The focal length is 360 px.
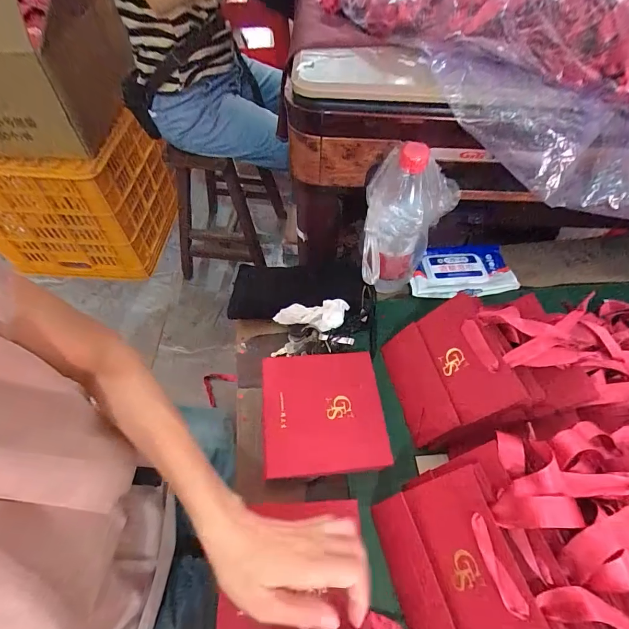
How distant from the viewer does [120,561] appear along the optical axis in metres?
0.36

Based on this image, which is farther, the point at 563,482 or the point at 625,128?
the point at 625,128

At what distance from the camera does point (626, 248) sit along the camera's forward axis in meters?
0.60

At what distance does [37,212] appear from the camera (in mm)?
977

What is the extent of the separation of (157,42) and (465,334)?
2.590 feet

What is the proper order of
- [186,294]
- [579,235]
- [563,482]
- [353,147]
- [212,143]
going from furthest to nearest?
[186,294], [212,143], [579,235], [353,147], [563,482]

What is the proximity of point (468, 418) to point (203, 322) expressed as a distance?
89.1 cm

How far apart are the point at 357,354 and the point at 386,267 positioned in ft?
0.45

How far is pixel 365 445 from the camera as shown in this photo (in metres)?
0.40

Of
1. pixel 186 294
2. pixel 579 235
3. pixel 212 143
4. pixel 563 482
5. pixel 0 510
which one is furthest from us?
pixel 186 294

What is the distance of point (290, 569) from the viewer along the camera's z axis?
28.0 cm

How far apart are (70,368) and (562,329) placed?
49.7 centimetres

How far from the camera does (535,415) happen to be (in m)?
0.38

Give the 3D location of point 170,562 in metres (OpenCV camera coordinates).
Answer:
(-0.169, 0.291, 0.419)

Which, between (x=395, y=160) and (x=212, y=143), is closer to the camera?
(x=395, y=160)

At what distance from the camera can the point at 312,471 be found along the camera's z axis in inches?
15.05

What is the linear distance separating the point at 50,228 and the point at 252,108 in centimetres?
66.9

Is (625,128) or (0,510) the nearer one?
(0,510)

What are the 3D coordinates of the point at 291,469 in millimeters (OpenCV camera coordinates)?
(-24, 166, 382)

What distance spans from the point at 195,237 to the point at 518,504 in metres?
1.00

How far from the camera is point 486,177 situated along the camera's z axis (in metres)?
0.45

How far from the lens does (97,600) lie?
322mm

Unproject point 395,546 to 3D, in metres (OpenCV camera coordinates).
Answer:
(0.077, 0.220, 0.339)
